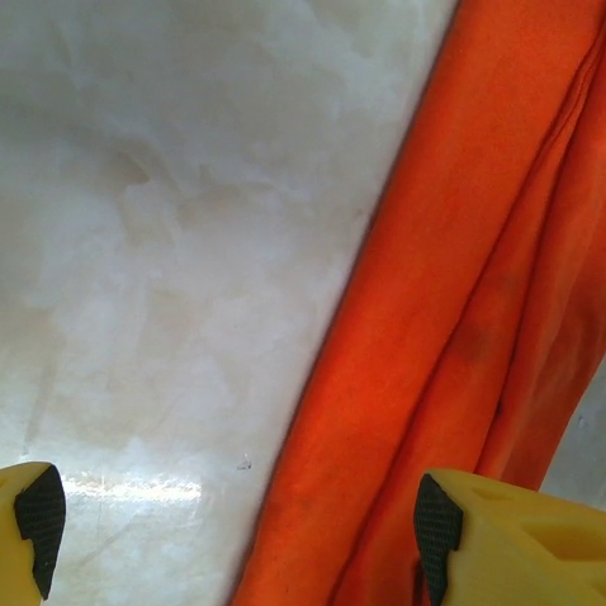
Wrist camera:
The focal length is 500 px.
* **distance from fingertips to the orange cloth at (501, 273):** 17.4 centimeters
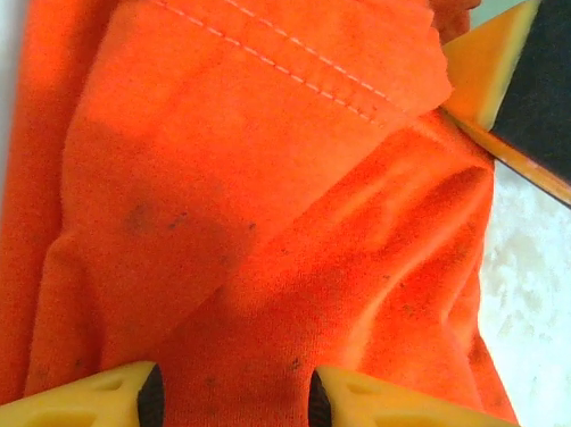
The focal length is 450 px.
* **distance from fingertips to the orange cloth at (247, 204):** 3.8 centimeters
